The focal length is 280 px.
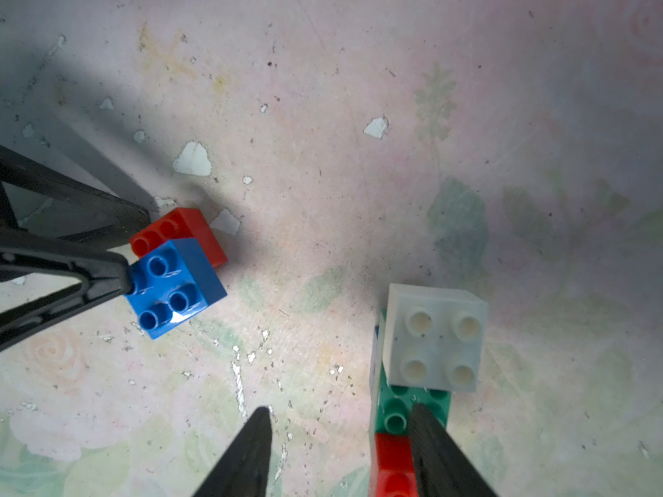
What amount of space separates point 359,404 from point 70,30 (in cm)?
25.3

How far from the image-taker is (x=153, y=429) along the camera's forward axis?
0.568ft

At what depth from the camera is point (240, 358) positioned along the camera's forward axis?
16.6 centimetres

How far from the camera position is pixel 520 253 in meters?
0.151

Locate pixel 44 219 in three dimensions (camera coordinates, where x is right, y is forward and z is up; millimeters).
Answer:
(-168, 166, 16)

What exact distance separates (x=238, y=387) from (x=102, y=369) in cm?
8.6

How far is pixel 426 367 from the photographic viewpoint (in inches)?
3.74

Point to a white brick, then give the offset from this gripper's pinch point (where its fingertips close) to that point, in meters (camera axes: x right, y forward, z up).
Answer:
(436,340), offset (0.035, 0.002, 0.023)

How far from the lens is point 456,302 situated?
9.5cm

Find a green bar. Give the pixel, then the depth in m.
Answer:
(395,406), 0.119 m

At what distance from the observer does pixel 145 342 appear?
168 millimetres

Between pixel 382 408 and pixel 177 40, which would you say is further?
pixel 177 40

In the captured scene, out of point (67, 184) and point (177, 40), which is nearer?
point (67, 184)

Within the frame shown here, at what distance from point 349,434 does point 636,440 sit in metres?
0.165

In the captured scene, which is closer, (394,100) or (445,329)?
(445,329)

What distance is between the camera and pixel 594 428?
156 millimetres

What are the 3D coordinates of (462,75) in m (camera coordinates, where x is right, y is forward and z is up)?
(0.068, 0.146, 0.083)

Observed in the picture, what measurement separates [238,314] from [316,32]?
14.9cm

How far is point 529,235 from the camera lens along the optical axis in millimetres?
150
